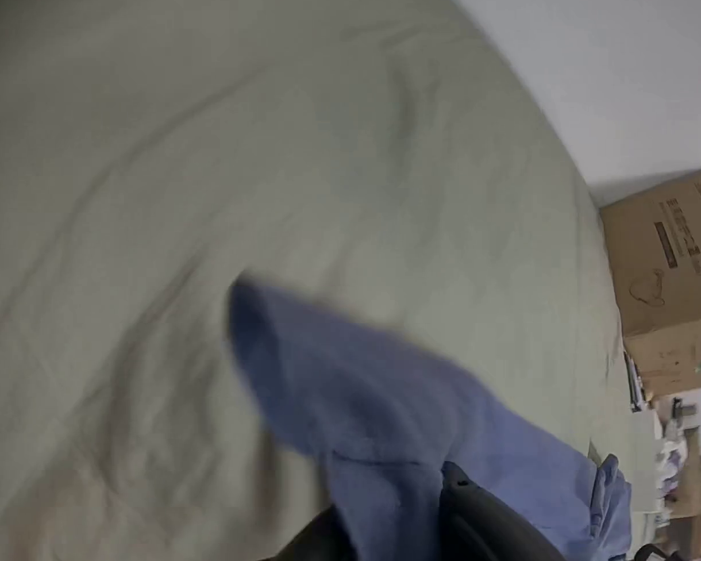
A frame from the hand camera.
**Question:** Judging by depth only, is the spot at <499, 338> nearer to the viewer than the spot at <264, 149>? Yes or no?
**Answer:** no

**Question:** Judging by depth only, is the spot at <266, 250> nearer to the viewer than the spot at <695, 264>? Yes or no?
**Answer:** yes

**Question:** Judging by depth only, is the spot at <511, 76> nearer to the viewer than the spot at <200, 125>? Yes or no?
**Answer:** no

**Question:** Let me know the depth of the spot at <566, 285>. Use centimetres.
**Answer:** The spot at <566, 285> has a depth from the camera of 45.3 centimeters.

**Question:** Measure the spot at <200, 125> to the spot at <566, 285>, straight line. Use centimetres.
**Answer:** The distance separating the spot at <200, 125> and the spot at <566, 285> is roughly 53.2 centimeters.

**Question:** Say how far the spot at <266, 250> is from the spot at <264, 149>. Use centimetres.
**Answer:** Measured point to point, the spot at <266, 250> and the spot at <264, 149> are 7.0 centimeters apart.

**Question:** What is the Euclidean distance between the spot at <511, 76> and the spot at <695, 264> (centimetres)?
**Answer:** Measured in 3D, the distance from the spot at <511, 76> to the spot at <695, 264> is 75.9 centimeters.

